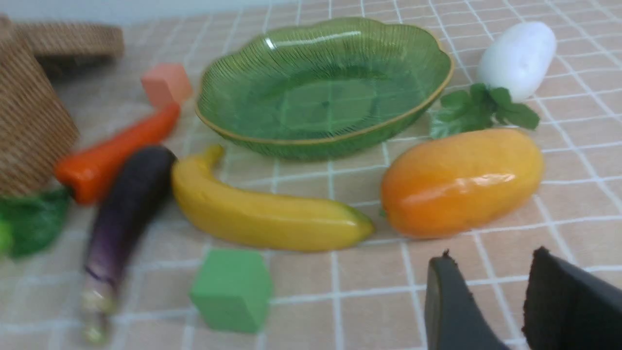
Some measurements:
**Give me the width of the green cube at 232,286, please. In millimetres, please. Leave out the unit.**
51

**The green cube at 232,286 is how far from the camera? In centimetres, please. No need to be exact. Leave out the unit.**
26

